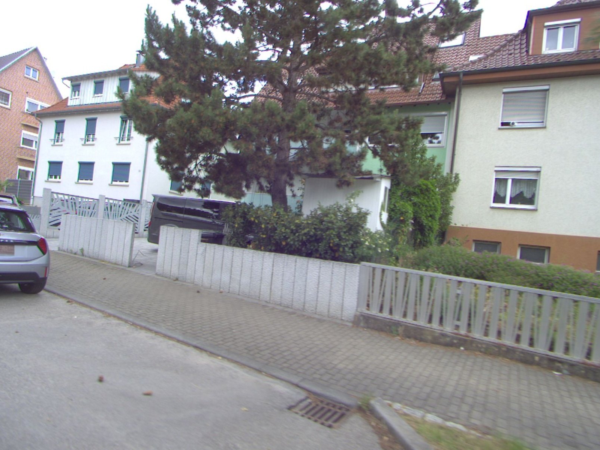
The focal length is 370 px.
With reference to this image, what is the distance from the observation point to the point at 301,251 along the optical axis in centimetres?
776

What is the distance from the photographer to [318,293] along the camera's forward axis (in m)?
6.88

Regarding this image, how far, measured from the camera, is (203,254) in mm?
8263

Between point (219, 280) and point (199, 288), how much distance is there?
1.55ft

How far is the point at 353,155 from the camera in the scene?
837 centimetres

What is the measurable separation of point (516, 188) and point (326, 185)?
9227 mm

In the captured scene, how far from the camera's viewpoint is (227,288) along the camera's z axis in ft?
25.9

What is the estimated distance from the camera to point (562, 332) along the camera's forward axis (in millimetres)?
5126

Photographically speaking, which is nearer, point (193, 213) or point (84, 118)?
point (193, 213)

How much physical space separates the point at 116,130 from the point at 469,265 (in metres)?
22.8

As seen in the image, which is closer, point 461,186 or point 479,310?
point 479,310

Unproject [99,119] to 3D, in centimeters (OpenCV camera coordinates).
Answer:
(-1318, -670, 2411)

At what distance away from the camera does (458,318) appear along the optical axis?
228 inches

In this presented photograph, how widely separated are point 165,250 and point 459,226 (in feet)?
36.2

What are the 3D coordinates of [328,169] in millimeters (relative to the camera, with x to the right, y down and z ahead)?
(603, -1142, 7985)

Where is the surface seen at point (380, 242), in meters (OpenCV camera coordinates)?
(1.69, 0.35, 7.83)

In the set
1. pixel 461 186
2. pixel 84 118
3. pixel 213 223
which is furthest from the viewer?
pixel 84 118

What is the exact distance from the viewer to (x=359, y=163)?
8140 mm

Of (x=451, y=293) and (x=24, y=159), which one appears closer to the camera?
(x=451, y=293)

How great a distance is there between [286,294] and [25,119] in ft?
118

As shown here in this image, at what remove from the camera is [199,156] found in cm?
893

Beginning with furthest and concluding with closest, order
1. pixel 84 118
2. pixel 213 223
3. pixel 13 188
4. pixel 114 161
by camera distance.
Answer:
pixel 13 188 → pixel 84 118 → pixel 114 161 → pixel 213 223

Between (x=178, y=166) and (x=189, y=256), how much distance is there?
2.21 m
